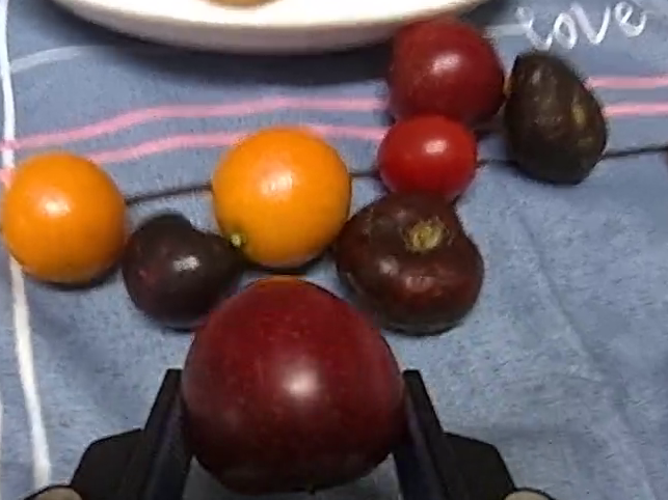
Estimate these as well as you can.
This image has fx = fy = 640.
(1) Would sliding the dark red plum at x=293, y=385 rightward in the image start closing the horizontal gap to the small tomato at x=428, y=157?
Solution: yes
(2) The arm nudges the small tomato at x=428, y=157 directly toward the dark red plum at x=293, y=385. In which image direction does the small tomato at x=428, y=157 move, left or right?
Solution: left
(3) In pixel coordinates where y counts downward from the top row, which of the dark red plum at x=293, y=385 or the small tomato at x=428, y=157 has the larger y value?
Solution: the dark red plum
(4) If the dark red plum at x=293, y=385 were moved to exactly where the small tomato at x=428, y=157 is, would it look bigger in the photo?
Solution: no
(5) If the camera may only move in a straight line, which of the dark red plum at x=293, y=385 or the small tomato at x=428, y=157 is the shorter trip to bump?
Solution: the dark red plum
